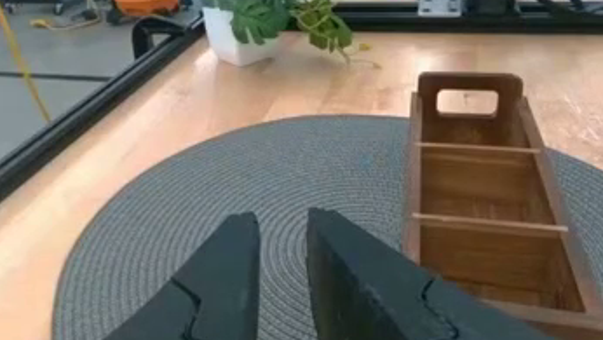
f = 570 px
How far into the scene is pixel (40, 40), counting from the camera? 3.175 m.
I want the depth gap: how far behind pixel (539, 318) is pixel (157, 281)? 0.093 m.
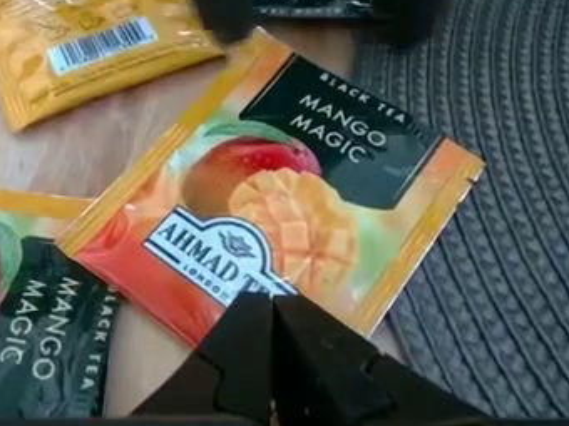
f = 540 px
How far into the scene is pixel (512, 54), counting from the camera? 0.139 m.
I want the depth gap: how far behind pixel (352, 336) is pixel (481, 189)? 0.037 m.
